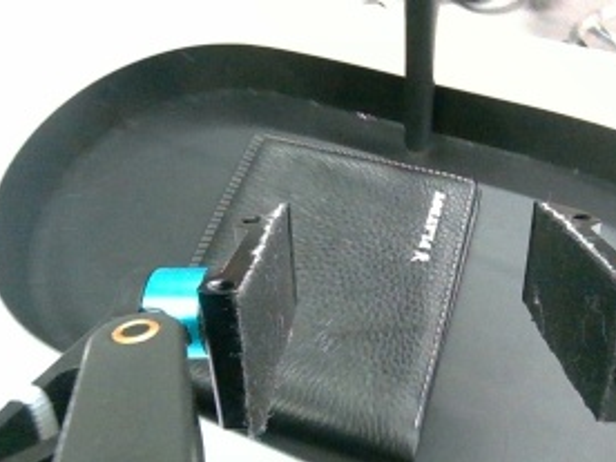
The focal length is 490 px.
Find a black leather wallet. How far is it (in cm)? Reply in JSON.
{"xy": [380, 210], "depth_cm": 19.2}
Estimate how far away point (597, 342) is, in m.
0.088
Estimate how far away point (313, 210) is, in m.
0.193
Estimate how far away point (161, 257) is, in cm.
19.8
